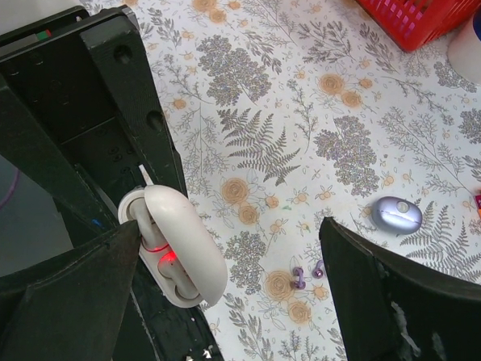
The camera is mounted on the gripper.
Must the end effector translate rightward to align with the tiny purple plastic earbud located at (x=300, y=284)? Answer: yes
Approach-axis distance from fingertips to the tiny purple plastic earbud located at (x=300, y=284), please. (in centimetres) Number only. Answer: 8.6
